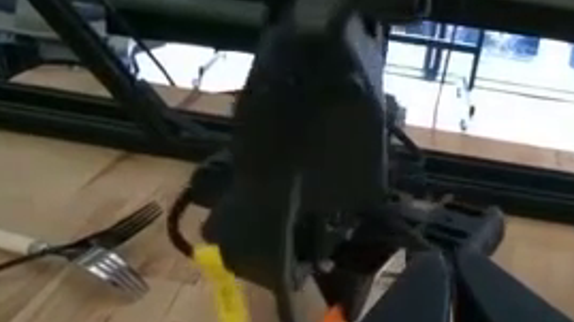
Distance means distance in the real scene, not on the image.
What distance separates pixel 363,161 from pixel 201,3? They're about 721 millimetres apart.
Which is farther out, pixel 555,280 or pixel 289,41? Probably pixel 555,280.
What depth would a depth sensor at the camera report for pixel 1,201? Somewhere near 556 millimetres.
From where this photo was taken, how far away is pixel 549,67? Pixel 549,67 sits about 3213 millimetres away.
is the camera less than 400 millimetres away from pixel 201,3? No.
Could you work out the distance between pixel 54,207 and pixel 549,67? Best guess: 3067 millimetres.
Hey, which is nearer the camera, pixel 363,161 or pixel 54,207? pixel 363,161
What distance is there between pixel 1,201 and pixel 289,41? approx 381 millimetres
